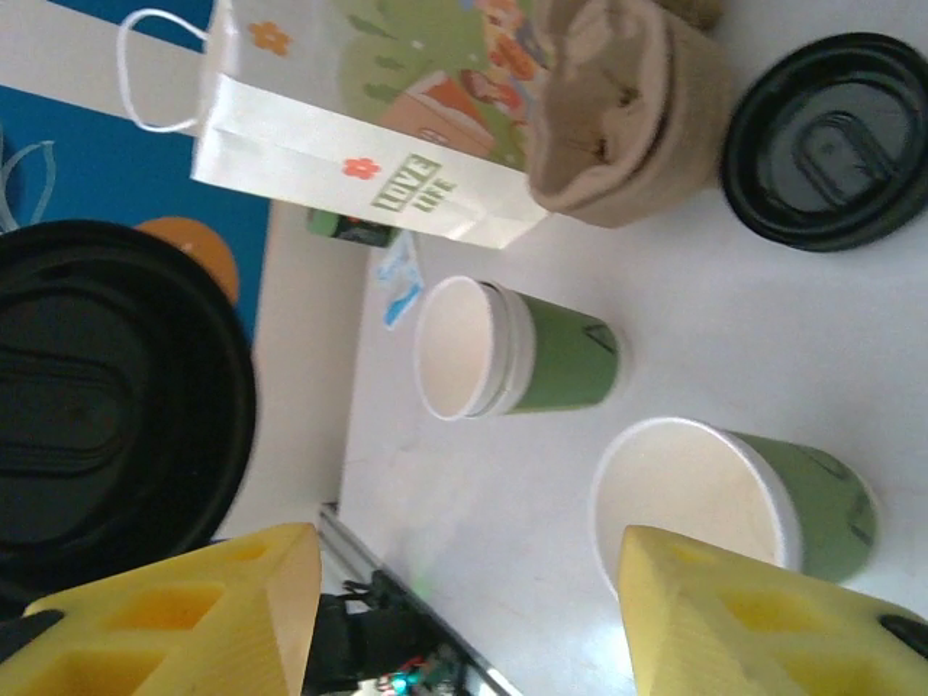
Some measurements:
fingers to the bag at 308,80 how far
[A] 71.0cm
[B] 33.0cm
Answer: [B] 33.0cm
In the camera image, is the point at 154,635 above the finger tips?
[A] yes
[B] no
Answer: [B] no
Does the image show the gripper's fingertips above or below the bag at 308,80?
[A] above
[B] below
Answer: [B] below
